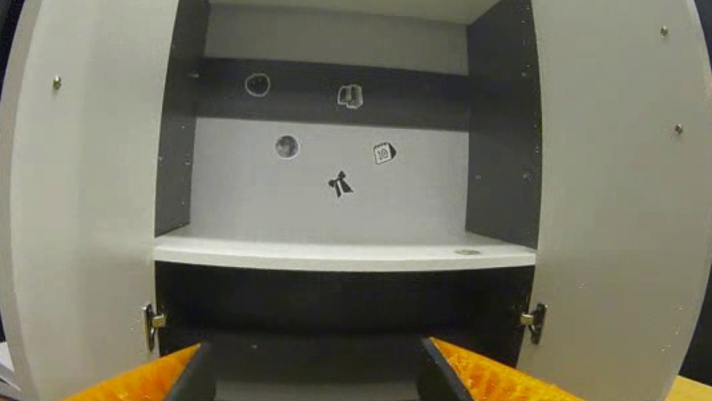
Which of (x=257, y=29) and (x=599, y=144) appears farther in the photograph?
(x=257, y=29)

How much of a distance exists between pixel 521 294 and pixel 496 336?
10.2cm

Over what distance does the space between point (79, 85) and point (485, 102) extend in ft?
1.92

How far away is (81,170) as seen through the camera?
0.752ft

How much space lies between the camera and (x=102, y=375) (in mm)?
251

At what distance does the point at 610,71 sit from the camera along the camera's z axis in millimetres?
346

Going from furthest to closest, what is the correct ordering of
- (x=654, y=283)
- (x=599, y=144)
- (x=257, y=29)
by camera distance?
(x=257, y=29), (x=599, y=144), (x=654, y=283)

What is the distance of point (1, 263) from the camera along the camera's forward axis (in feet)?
0.50

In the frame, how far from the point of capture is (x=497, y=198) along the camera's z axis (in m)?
0.61

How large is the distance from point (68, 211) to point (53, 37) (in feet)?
0.39

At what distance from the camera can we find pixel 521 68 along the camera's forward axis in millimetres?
526

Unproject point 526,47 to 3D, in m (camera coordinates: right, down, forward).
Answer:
(0.235, -0.226, 0.504)

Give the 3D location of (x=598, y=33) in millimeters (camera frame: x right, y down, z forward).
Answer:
(254, -184, 353)

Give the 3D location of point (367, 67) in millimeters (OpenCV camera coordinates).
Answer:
(22, -252, 676)

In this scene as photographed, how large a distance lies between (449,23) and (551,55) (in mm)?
306

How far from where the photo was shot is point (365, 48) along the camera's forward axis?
2.211ft

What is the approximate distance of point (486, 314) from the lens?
607 millimetres

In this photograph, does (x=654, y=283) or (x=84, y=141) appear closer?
(x=84, y=141)

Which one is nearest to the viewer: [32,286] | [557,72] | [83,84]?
[32,286]

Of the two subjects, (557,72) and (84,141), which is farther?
(557,72)

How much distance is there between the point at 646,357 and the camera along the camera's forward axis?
0.29 metres

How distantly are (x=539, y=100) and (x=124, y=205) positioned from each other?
479mm

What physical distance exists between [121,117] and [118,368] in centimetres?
23.3
